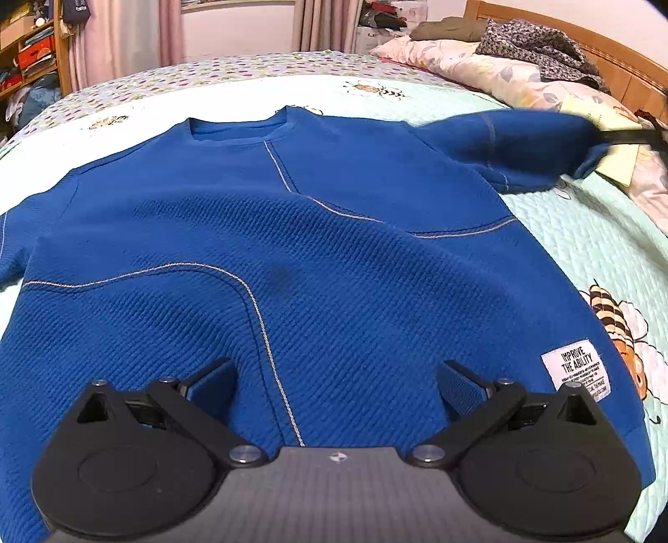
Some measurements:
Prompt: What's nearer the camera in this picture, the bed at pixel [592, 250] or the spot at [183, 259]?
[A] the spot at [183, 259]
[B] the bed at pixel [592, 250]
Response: [A] the spot at [183, 259]

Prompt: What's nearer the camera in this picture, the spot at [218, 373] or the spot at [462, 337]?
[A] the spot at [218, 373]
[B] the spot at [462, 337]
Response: [A] the spot at [218, 373]

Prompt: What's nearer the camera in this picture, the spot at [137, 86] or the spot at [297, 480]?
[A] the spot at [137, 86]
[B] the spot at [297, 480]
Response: [B] the spot at [297, 480]

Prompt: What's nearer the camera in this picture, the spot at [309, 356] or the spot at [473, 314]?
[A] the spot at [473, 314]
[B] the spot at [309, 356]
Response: [B] the spot at [309, 356]

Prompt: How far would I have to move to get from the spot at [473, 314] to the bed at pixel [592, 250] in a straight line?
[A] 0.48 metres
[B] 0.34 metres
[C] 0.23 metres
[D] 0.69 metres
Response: [C] 0.23 metres

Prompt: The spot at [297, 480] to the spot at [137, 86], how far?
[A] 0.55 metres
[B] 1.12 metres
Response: [B] 1.12 metres

